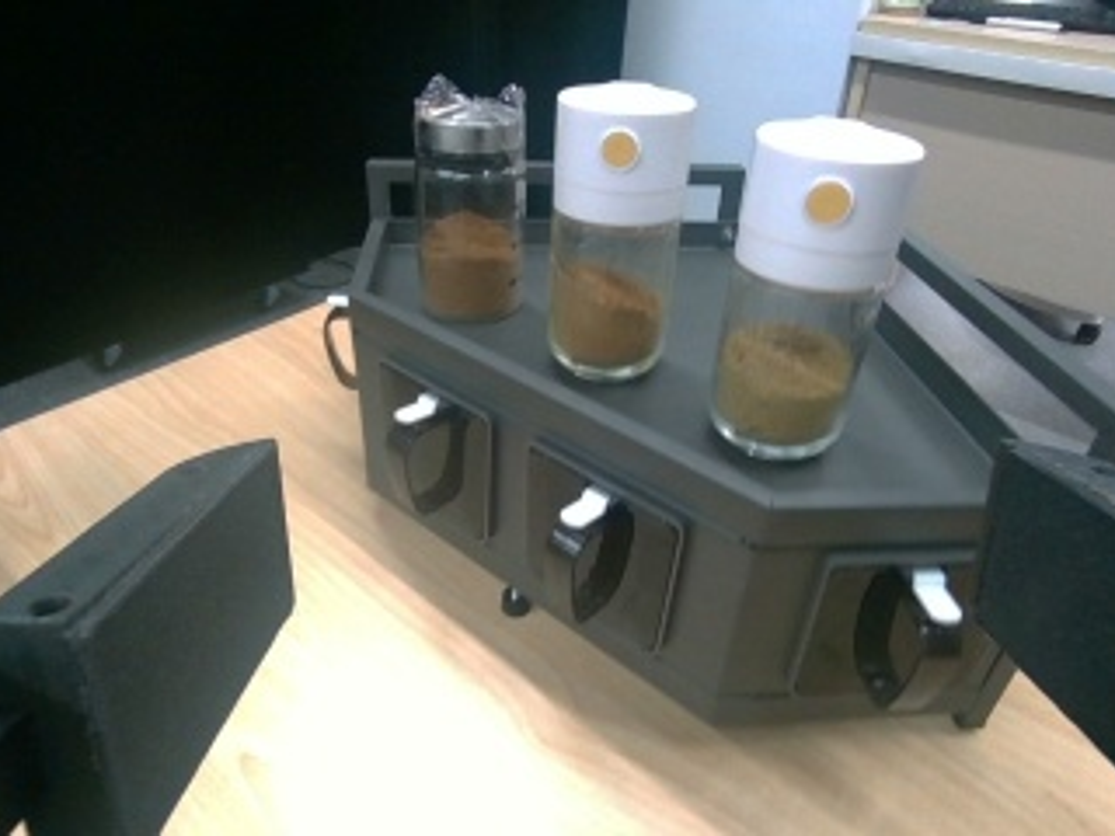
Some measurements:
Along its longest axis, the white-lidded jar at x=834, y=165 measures 13.8 centimeters.
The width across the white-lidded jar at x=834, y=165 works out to 5.5 centimeters.
